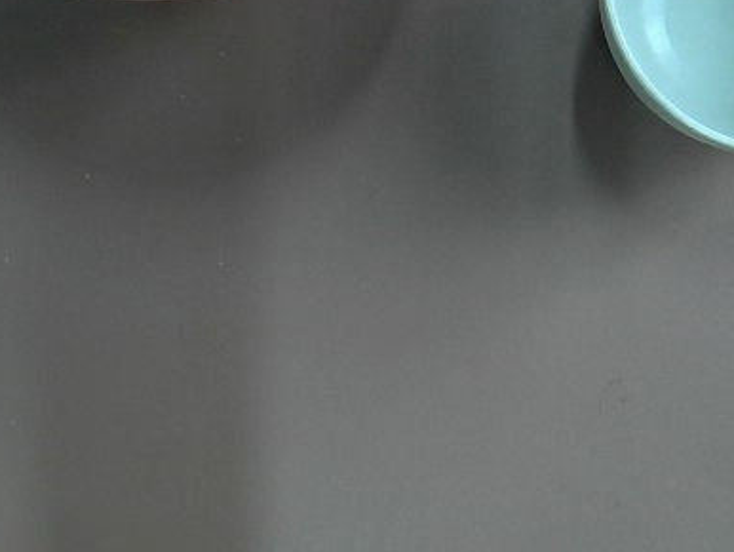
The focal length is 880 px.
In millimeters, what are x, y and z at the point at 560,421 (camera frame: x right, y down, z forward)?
(82, 62, 373)

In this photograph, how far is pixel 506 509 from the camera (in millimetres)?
372

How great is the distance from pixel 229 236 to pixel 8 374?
4.32 inches

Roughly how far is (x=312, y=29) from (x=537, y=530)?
0.234 meters

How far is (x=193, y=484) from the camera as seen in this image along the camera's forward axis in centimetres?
37.1

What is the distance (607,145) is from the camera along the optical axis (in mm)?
378

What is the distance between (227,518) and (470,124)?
19.7 centimetres

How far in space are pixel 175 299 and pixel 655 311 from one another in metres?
0.204

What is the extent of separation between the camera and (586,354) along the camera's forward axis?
0.374 meters

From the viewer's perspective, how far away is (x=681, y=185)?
377mm

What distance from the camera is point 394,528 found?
37.1 cm

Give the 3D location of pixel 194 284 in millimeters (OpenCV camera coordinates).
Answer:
(-73, 4, 374)

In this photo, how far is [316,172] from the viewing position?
376 millimetres

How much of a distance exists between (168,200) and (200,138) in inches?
1.18

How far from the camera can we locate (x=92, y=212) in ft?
1.230

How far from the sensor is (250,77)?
14.86 inches

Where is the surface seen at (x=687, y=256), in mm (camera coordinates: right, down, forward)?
(137, -8, 376)

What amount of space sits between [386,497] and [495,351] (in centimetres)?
7.8
